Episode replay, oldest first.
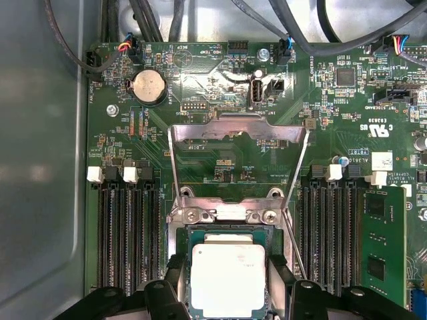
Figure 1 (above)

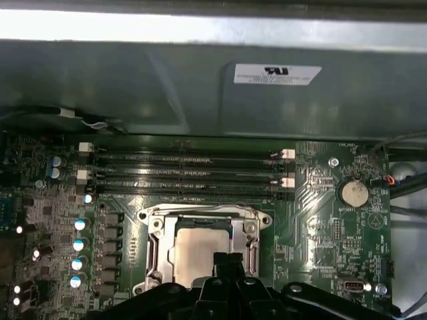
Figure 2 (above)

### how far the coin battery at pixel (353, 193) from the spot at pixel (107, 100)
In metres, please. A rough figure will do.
Just about 0.18 m.

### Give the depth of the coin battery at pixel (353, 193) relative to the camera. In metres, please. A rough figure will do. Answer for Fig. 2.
The depth is 0.20 m.

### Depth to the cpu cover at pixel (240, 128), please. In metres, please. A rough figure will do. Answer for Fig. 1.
Estimated at 0.16 m.

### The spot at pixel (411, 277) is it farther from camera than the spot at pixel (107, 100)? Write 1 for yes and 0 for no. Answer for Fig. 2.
1

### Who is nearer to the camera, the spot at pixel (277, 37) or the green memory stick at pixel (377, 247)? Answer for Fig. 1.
The green memory stick at pixel (377, 247) is in front.

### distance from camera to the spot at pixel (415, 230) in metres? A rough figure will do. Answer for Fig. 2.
0.22 m or so.

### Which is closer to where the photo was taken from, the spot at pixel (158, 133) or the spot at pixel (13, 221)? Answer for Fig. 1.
The spot at pixel (13, 221), by the look of it.

